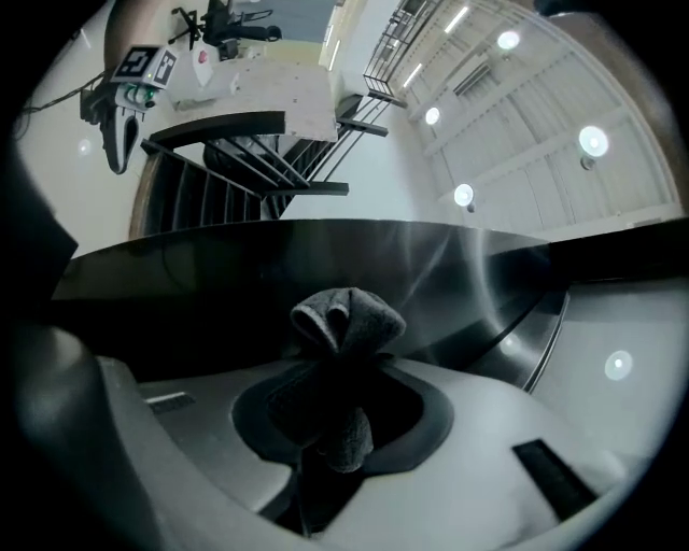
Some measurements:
How far does the bunched grey cloth at x=348, y=315 lie from the point of view of this shot, in meters?

0.10 m

How far does the surface at x=384, y=122 lie from the point of view of this shot, in meters?

3.84 m

How far does the surface at x=451, y=149 lie from the point of view of this shot, in meters?

3.38 m

How far does the surface at x=409, y=138 lie from the point of view of this shot, in meters?

4.09 m

